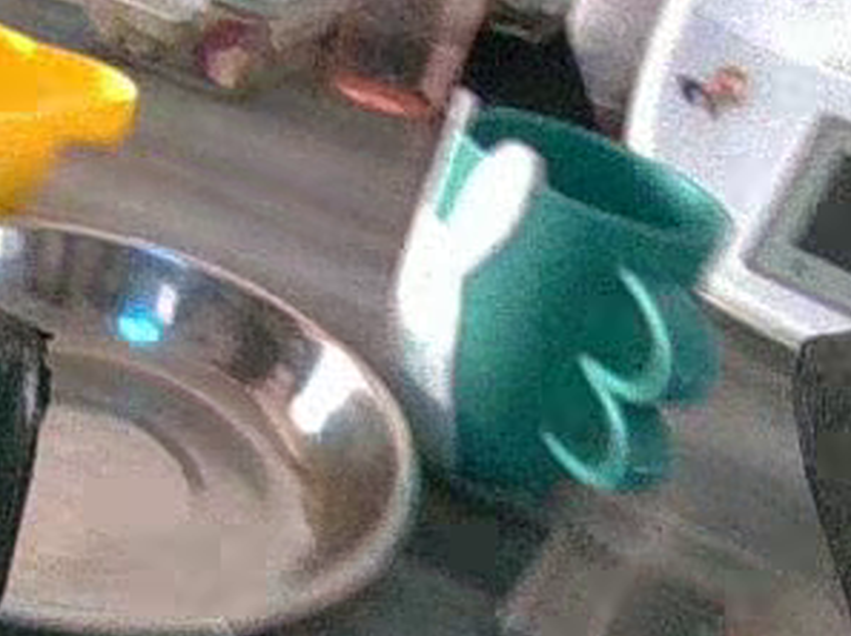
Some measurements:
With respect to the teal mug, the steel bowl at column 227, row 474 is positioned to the left in the frame.
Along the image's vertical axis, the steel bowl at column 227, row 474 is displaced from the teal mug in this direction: down.
